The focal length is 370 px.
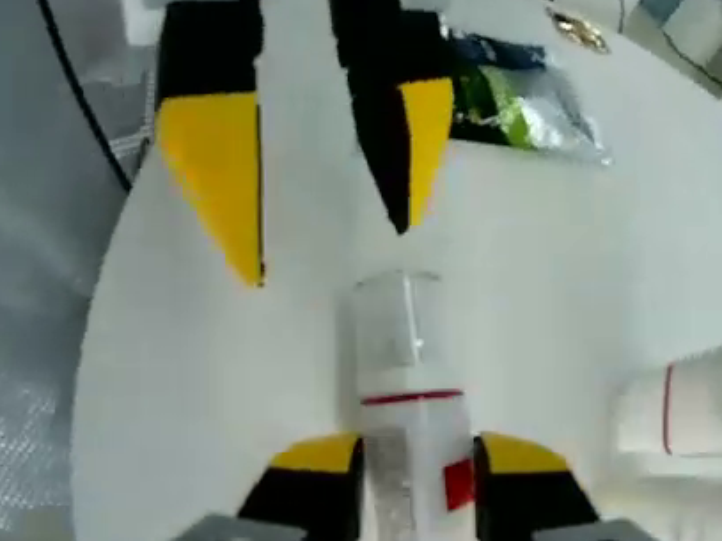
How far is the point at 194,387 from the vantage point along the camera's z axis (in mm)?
126

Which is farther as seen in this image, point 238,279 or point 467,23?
point 467,23

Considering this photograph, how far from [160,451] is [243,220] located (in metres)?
0.10

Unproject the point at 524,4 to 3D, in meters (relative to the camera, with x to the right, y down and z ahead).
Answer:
(0.148, -0.263, 0.268)

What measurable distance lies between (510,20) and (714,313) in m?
0.28

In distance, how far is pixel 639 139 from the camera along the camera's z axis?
212 millimetres

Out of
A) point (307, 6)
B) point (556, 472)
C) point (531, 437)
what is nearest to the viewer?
point (556, 472)

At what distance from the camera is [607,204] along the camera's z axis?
0.591 ft

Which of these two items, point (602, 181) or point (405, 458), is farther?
point (602, 181)

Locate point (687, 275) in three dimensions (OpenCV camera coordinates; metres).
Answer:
(0.207, 0.003, 0.170)

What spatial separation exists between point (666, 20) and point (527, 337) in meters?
4.06

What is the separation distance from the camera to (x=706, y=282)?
0.560 feet

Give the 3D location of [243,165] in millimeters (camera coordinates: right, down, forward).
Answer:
(-26, -22, 76)

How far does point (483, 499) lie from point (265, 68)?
22.4 centimetres

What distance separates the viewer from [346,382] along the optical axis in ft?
0.44

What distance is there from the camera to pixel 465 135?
0.18m

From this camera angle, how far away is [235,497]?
0.11m

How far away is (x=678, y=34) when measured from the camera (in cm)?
185.0

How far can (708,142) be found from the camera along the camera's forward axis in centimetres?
24.0

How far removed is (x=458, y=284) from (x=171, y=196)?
13.5 centimetres

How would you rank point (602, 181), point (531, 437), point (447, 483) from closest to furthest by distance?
point (447, 483) < point (531, 437) < point (602, 181)

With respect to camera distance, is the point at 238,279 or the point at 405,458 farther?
the point at 238,279

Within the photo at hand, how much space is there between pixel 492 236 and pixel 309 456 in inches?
4.82
